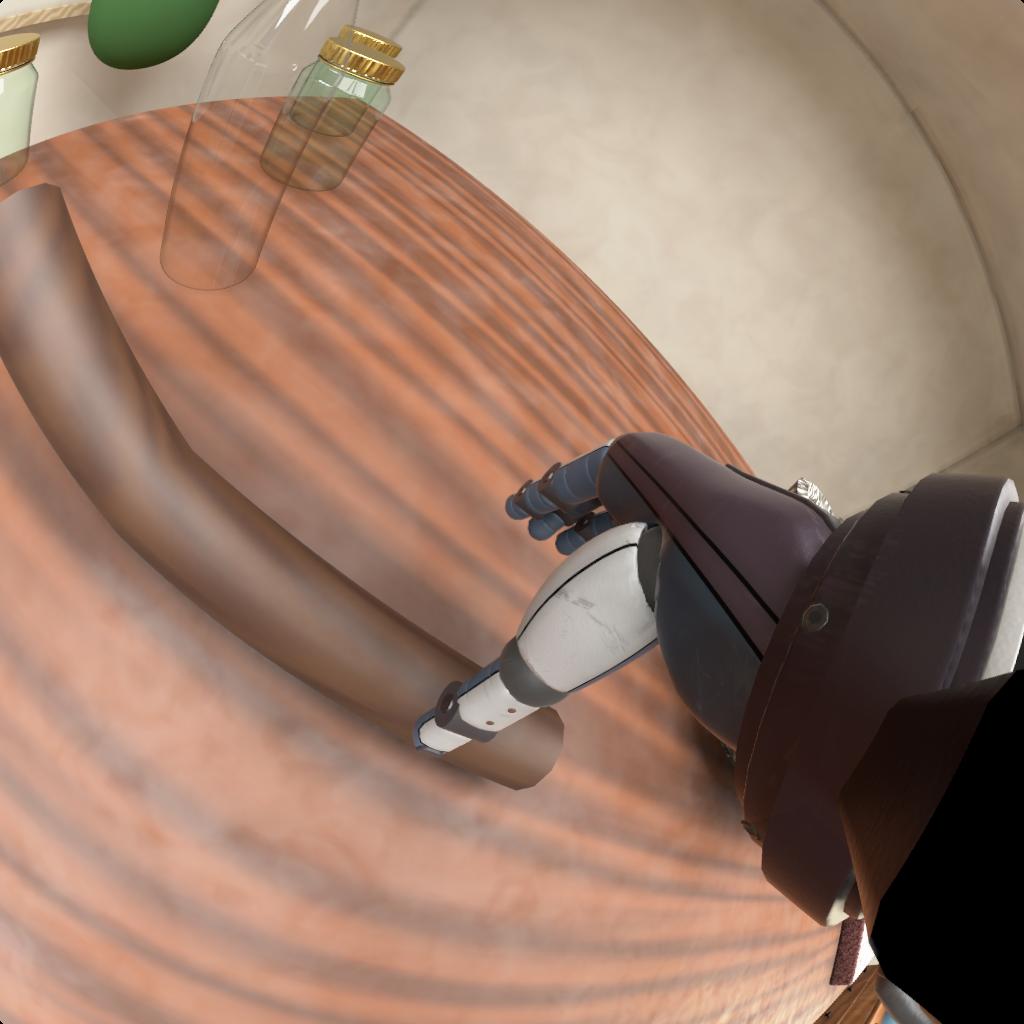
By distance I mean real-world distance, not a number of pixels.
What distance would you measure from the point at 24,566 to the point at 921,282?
3611 mm

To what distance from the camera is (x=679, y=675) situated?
63 mm

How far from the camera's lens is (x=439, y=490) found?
241 millimetres

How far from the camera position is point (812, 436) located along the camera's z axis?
9.078 ft

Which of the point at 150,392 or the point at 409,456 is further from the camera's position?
the point at 409,456

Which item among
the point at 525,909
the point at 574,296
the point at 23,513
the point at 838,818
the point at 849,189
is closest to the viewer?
the point at 838,818

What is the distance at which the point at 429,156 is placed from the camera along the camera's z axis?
45.5cm

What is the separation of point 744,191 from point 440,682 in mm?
2935

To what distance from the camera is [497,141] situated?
203.0 centimetres

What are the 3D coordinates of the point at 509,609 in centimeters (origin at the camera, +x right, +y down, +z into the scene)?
(-0.1, 5.4, 23.8)

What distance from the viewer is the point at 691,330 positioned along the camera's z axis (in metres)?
2.59

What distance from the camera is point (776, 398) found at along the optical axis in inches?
105.84

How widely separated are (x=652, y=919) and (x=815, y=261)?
10.212ft

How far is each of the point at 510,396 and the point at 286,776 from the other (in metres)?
0.28

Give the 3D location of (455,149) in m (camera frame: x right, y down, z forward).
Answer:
(-0.366, -2.351, 2.119)

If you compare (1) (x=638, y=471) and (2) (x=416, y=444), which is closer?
(1) (x=638, y=471)

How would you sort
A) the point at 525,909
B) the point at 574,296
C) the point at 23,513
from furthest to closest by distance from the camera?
the point at 574,296, the point at 525,909, the point at 23,513

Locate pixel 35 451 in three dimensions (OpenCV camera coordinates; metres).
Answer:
(-0.202, -0.026, 0.103)

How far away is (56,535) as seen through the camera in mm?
103

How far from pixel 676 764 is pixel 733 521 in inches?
11.66

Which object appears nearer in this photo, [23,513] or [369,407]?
[23,513]

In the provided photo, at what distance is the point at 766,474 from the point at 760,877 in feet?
11.38

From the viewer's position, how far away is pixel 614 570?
0.248 feet
